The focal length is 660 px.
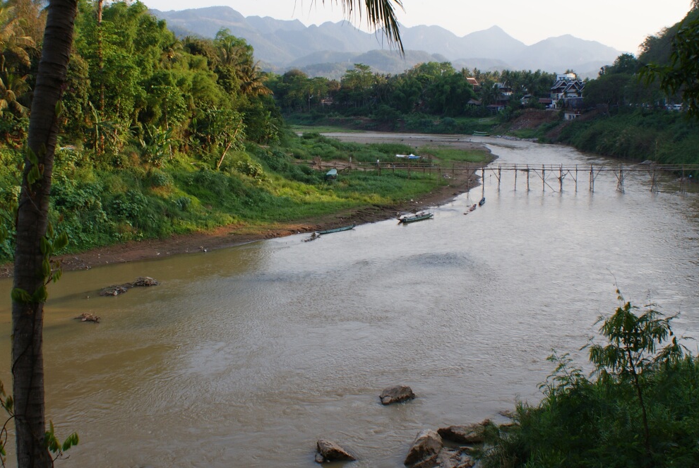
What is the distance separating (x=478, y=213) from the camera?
1142 inches

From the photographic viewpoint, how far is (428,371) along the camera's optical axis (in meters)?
11.5

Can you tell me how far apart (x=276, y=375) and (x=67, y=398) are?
337 cm

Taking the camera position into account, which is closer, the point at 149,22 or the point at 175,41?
the point at 149,22

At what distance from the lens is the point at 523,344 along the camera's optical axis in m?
12.7

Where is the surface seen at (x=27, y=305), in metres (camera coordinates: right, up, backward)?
(-1.58, -0.35, -3.25)

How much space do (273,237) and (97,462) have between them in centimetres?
1483

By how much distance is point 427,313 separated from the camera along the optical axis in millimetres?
15013

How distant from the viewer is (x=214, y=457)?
8.86 meters

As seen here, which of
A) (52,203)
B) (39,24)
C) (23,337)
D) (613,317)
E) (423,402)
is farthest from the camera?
(39,24)

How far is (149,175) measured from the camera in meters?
22.7

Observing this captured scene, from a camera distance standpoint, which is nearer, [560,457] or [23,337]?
[23,337]

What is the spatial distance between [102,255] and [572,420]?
52.9ft

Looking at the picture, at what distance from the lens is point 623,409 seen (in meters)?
5.12

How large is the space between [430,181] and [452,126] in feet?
130

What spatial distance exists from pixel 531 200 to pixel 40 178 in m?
31.4

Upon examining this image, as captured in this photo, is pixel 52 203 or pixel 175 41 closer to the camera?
pixel 52 203

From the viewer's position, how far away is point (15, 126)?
337 centimetres

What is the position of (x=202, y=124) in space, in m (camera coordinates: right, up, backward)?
(-6.38, 4.76, -28.41)

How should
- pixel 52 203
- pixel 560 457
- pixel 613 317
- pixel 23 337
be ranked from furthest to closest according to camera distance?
pixel 52 203, pixel 560 457, pixel 613 317, pixel 23 337

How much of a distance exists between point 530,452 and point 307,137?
4536 cm

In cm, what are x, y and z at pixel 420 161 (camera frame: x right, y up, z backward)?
(465, 478, -4283)

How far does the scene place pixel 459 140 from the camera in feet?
217
